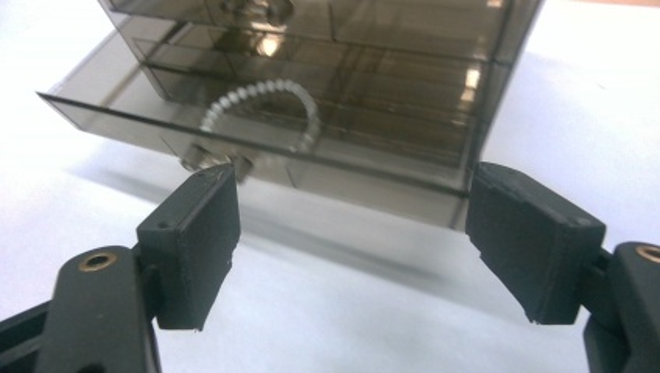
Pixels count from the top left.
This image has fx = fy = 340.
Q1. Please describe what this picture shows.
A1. The picture shows two dark gripper fingers in front of a translucent, smoky-coloured drawer unit on a white surface, with its lowest drawer pulled open and a string of pale beads inside.

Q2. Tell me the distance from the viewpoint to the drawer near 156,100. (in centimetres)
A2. 24.3

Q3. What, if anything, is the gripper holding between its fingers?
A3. Nothing; its fingers are open.

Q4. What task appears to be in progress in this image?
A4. The gripper appears to be working at an open drawer that has a beaded item inside.

